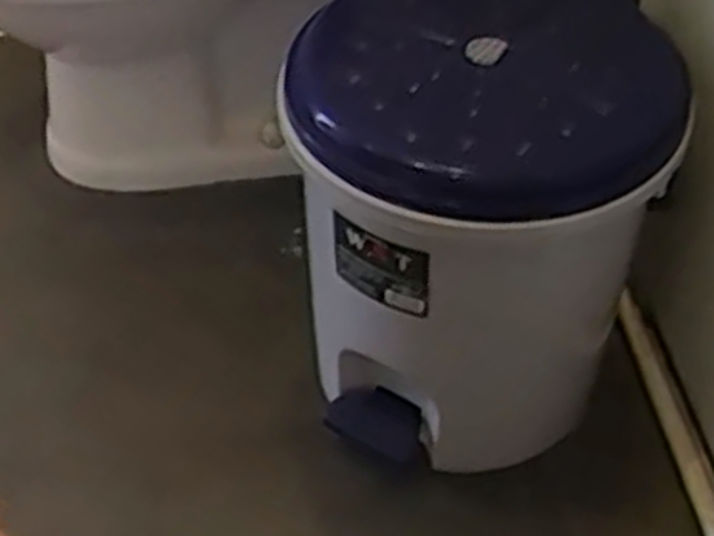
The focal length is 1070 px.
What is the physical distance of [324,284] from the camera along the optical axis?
79.4cm

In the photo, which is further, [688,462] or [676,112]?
[688,462]

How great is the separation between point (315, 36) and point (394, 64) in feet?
0.197

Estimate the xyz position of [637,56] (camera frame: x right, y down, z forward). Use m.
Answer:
(0.178, -0.134, 0.684)

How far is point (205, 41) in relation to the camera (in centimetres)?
100.3

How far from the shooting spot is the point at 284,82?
699 millimetres

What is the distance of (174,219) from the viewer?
3.489 feet

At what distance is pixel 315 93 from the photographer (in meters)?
0.679

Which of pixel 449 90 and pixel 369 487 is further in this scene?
pixel 369 487

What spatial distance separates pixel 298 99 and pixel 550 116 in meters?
0.159

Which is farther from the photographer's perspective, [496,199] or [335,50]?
[335,50]

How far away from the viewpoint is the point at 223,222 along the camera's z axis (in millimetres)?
1044

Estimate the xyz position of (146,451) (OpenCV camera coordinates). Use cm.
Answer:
(-17.8, 15.5, 90.2)

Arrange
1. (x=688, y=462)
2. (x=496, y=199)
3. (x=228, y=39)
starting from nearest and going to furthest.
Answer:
(x=496, y=199) → (x=688, y=462) → (x=228, y=39)

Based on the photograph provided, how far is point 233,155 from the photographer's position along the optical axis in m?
1.072

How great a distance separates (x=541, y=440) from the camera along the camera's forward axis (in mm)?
873

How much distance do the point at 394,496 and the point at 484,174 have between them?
1.039 feet

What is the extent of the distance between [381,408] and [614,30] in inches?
13.40

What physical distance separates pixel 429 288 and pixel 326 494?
23.4cm

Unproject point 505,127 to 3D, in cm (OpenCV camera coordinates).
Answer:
(9.1, -8.6, 66.1)

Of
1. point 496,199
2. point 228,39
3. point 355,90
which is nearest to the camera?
point 496,199

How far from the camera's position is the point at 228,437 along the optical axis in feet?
2.949
